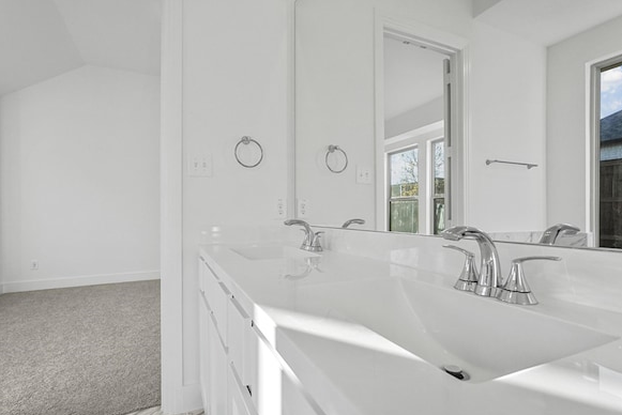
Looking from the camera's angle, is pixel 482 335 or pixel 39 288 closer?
pixel 482 335

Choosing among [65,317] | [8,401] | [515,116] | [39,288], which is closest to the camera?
[515,116]

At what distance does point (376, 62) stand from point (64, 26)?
3407 millimetres

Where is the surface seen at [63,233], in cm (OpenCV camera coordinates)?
(-293, 31, 393)

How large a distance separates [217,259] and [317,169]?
716 millimetres

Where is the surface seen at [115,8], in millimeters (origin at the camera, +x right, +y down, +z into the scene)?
(-1679, -1708, 2868)

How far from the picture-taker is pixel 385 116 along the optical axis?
121 centimetres

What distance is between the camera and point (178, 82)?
1.63 meters

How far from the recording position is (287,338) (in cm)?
45

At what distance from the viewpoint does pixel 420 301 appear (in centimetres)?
79

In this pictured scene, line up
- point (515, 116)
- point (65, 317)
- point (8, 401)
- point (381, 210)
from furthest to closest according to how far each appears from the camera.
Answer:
point (65, 317), point (8, 401), point (381, 210), point (515, 116)

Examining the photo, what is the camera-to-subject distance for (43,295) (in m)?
3.56

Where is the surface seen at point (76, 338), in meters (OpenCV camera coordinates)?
(-1.75, 0.98, 2.48)

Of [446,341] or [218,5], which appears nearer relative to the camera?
[446,341]

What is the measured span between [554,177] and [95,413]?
6.70 feet

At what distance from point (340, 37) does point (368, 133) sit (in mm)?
518

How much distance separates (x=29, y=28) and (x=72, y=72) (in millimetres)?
1102

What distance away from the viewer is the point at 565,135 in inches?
25.8

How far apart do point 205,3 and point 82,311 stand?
9.51 feet

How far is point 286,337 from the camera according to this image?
0.45 meters

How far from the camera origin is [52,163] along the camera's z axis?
3888 millimetres

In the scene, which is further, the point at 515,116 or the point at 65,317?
the point at 65,317

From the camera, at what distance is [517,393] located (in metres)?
0.32
